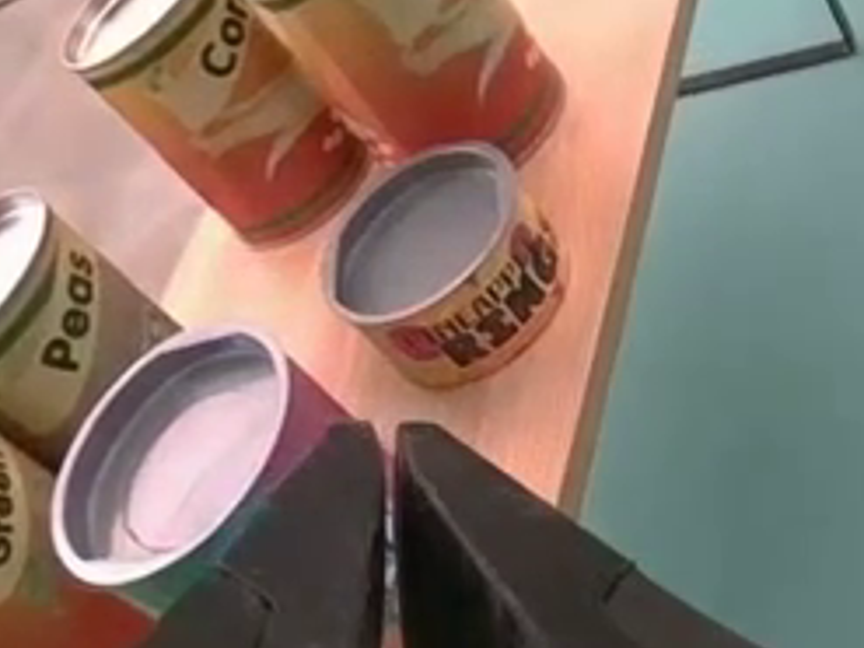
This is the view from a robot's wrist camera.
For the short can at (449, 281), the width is 2.6 inches.
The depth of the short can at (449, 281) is 12.1 inches.
